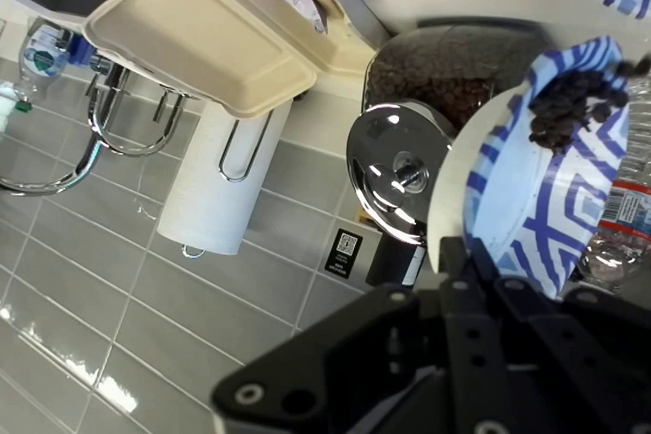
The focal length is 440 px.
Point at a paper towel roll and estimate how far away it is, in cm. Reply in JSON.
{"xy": [211, 199], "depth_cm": 70.3}
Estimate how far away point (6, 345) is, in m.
1.052
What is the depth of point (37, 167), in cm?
110.5
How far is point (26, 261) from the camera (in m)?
1.069
